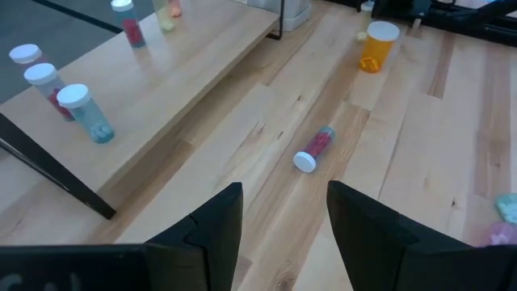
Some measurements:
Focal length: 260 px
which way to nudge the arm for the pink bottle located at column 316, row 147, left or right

The lateral correction needed for the pink bottle located at column 316, row 147 is to the right.

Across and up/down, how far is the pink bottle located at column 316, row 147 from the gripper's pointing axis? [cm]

In the gripper's frame, pointing the fingers straight at the pink bottle located at column 316, row 147 calls for a shift of 5.6 centimeters right and 5.2 centimeters down.

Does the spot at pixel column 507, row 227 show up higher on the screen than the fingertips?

No.

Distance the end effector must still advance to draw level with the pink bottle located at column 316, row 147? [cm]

Measured along the approach axis, the fingertips are short of the pink bottle located at column 316, row 147 by 20.2 centimeters.

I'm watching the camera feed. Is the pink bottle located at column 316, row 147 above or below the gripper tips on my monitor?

In the picture, the pink bottle located at column 316, row 147 is above the gripper tips.

